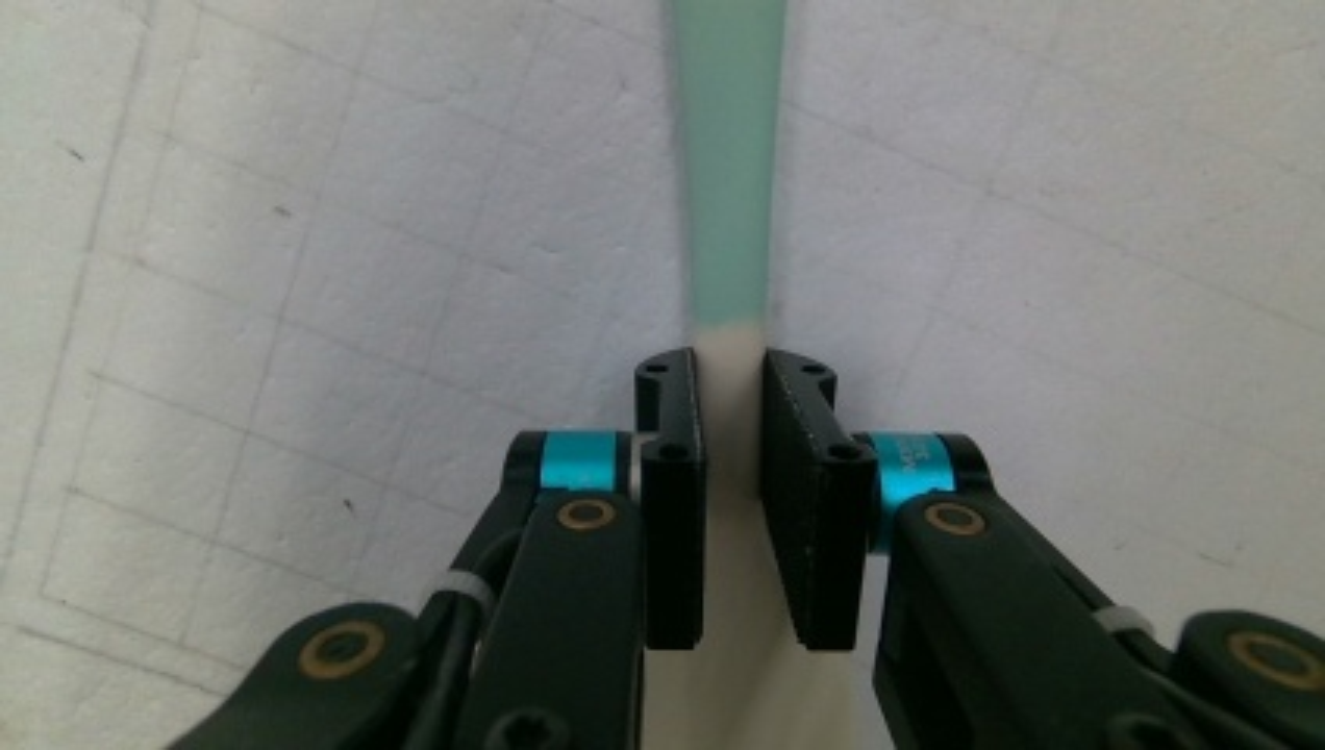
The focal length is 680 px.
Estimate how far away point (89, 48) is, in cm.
9.9
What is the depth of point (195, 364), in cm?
10.6
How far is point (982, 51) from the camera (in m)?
0.100
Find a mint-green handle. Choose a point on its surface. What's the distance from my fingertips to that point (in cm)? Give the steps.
Where the fingertips would meet: pixel (720, 420), depth ≈ 11.4 cm
Mint-green handle: pixel (720, 179), depth ≈ 10.2 cm
Ahead = object depth - fingertip depth = 10.2 - 11.4 = -1.2 cm
Right of the fingertips ≈ -0.1 cm
Down from the fingertips ≈ -3.7 cm
Straight-line distance = √(ahead² + right² + down²) = √((-1.2)² + (-0.1)² + (-3.7)²) = 3.9 cm
